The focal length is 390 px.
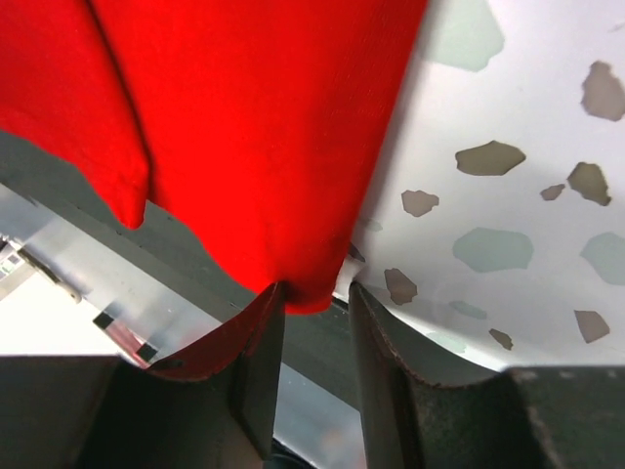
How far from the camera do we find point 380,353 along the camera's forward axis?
79 mm

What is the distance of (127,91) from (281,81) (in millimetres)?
71

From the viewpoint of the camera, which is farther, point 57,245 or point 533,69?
point 57,245

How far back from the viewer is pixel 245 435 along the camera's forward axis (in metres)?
0.072

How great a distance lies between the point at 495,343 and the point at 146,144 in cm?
14.5

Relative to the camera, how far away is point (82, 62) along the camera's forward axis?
4.95 inches

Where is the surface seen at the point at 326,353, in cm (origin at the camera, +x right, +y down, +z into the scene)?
(0.3, 6.0, 20.5)

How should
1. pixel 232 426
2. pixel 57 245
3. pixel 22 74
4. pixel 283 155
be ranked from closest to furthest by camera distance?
pixel 232 426, pixel 283 155, pixel 22 74, pixel 57 245

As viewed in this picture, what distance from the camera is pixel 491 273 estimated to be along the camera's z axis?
10.3 cm

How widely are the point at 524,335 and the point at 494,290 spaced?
0.065 feet

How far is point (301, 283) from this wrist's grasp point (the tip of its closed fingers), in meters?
0.007

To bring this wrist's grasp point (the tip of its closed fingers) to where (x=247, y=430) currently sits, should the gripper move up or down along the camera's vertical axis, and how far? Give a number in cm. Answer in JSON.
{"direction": "down", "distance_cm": 1.9}

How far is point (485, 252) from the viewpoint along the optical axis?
0.099 m

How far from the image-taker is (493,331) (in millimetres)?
121

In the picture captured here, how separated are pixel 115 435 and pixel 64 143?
0.623ft

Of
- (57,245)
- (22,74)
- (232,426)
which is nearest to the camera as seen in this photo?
(232,426)

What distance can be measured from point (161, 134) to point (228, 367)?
10.3 centimetres

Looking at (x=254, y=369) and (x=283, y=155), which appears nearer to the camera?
(x=254, y=369)

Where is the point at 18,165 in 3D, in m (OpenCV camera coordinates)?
(-0.227, -0.056, 0.285)

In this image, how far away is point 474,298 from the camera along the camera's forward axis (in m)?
0.115

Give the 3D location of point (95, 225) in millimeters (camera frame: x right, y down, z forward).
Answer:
(-165, -11, 279)

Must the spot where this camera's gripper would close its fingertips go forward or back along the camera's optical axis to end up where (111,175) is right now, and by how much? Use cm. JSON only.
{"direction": "forward", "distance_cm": 2.3}

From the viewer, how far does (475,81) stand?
0.070m

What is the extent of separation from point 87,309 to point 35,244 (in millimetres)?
197

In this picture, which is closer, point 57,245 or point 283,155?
point 283,155

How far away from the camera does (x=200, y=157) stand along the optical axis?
135 mm

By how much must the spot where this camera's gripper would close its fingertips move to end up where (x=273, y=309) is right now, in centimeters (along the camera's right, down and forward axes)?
(-1.2, 0.2, -3.8)
